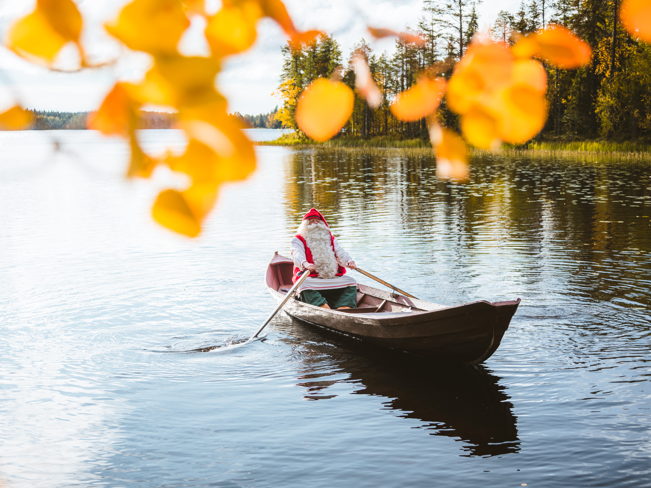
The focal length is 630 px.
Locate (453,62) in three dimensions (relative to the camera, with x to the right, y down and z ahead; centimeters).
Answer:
(45, -63, 222)

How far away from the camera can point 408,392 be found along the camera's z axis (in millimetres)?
7736

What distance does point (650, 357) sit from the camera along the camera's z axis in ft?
27.0

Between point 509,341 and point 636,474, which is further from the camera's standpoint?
point 509,341

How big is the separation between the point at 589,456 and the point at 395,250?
385 inches

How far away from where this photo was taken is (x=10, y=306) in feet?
38.5

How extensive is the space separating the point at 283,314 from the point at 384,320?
3.27m

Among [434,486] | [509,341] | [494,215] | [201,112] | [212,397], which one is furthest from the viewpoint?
[494,215]

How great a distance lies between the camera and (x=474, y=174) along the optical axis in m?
37.4

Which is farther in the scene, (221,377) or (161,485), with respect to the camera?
(221,377)

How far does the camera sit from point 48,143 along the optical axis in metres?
1.57

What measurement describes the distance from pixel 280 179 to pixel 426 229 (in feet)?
64.6

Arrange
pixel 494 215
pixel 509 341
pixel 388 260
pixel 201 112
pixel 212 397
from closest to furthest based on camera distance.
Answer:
pixel 201 112 < pixel 212 397 < pixel 509 341 < pixel 388 260 < pixel 494 215

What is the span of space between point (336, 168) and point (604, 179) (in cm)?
1950

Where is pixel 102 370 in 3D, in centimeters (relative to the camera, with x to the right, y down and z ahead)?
(-305, 173, 861)

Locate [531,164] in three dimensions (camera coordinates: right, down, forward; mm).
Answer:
(13489, -5220, 41731)

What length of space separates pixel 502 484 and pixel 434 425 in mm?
1262

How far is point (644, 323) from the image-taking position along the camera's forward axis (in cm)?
952

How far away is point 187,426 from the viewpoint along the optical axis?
6902 millimetres

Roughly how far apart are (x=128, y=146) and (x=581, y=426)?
6512 millimetres

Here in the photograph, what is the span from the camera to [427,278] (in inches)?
503

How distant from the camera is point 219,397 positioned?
7.64m

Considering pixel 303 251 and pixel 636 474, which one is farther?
pixel 303 251
